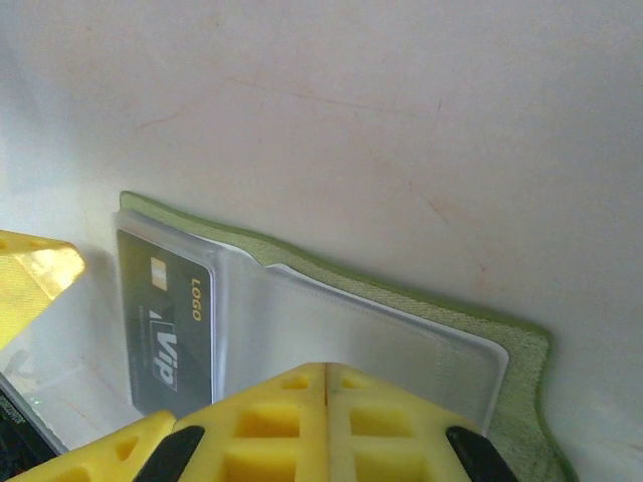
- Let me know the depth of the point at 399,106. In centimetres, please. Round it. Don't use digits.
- Nine centimetres
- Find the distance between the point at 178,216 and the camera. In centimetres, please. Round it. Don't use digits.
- Fourteen centimetres
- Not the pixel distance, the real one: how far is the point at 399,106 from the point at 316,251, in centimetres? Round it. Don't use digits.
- Four centimetres
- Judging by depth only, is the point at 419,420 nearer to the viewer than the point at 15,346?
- Yes
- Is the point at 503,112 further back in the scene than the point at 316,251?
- No
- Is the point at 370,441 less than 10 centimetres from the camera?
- Yes
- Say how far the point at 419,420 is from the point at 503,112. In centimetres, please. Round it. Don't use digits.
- Six centimetres
